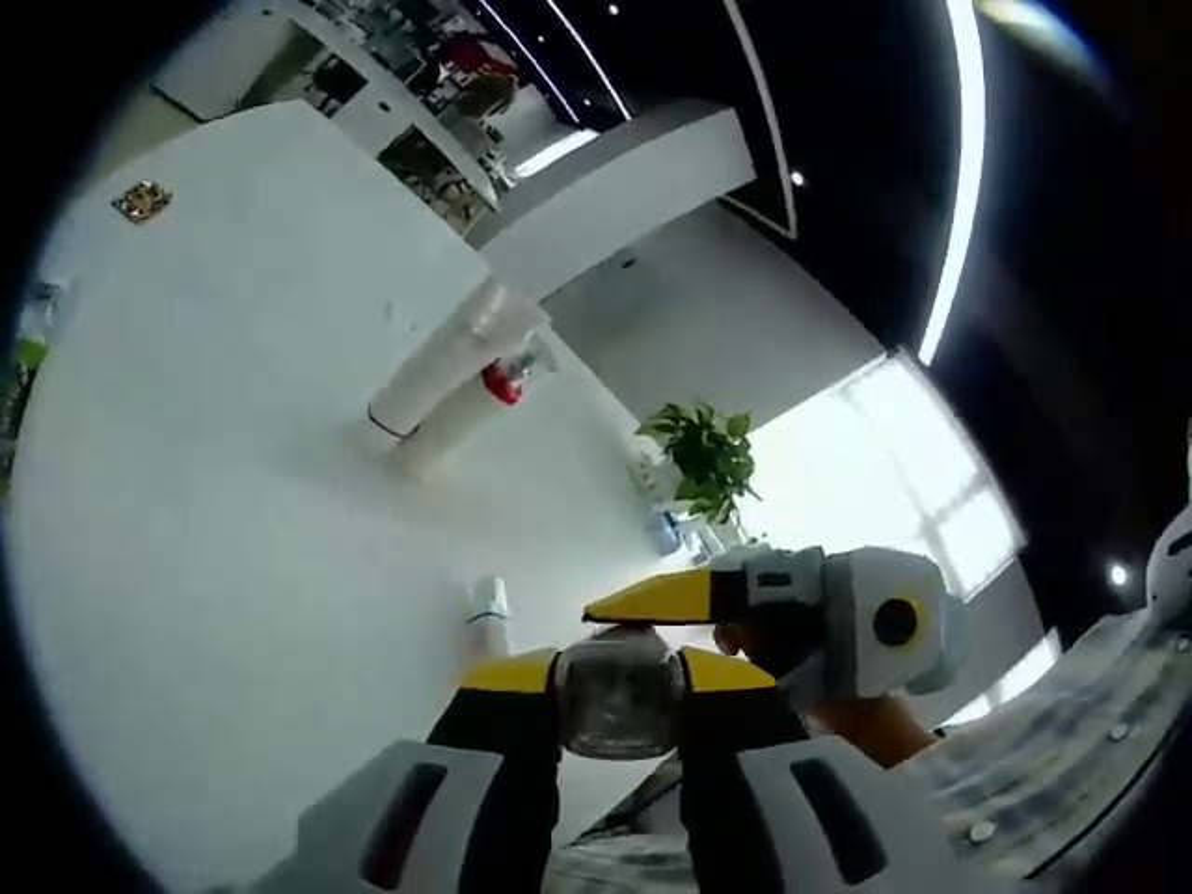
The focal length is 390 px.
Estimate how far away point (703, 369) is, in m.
2.71
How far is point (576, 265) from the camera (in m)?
2.57
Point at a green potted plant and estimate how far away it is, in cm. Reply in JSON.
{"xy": [704, 442], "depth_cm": 106.2}
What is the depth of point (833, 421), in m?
2.29
